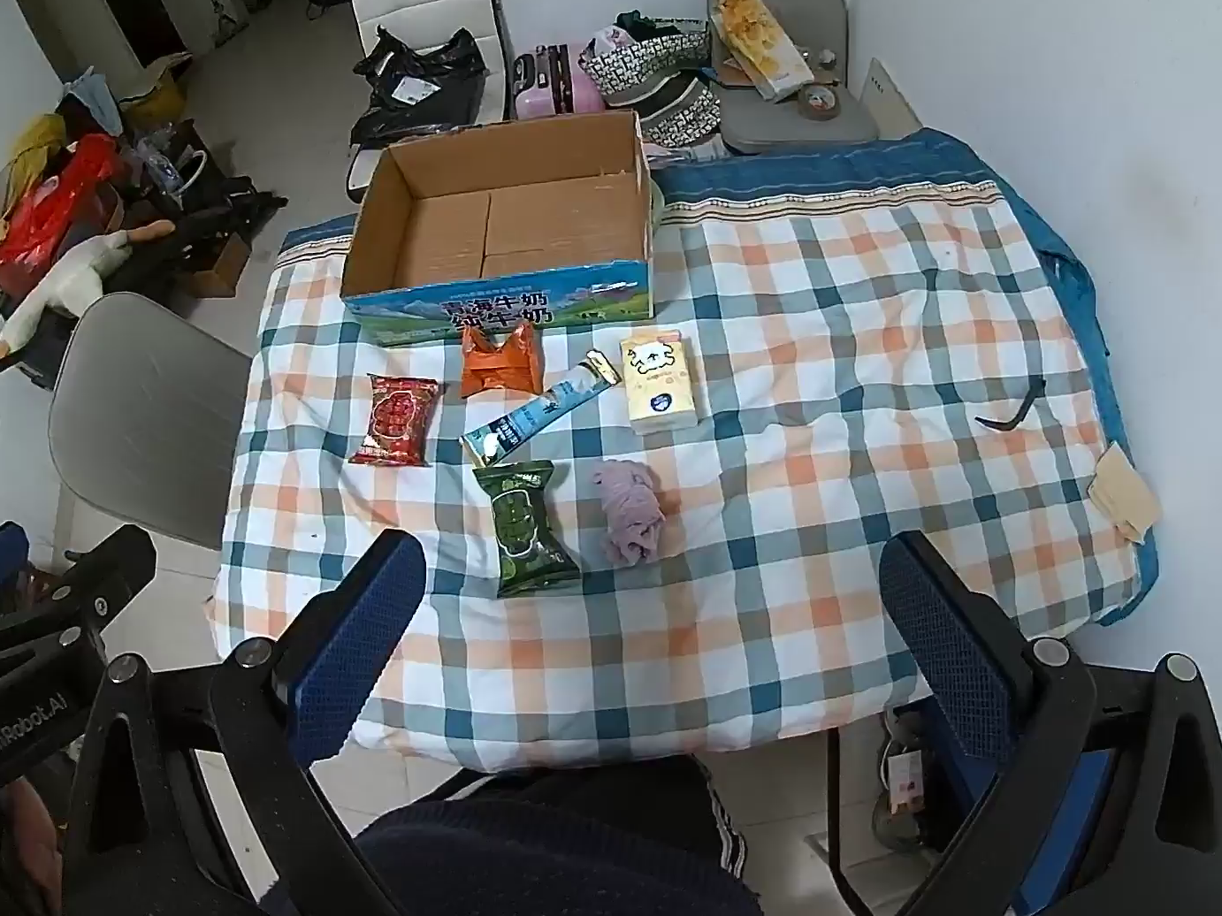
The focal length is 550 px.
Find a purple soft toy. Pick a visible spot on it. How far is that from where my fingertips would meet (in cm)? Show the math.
Where the fingertips would meet: at (656, 528), depth ≈ 12.9 cm
Purple soft toy: at (629, 485), depth ≈ 50.3 cm
Forward = object depth − fingertip depth = 50.3 − 12.9 = 37.4 cm
Right of the fingertips ≈ -2.2 cm
Down from the fingertips ≈ 6.4 cm
Straight-line distance = √(forward² + right² + down²) = √(37.4² + (-2.2)² + 6.4²) = 38.0 cm
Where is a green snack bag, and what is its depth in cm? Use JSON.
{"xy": [535, 561], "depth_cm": 44.9}
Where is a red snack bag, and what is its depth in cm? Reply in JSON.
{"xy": [402, 401], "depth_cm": 52.8}
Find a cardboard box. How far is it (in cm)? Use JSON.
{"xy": [496, 225], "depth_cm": 65.7}
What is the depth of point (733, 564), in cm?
47.8
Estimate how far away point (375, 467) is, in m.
0.507
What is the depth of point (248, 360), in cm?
85.0
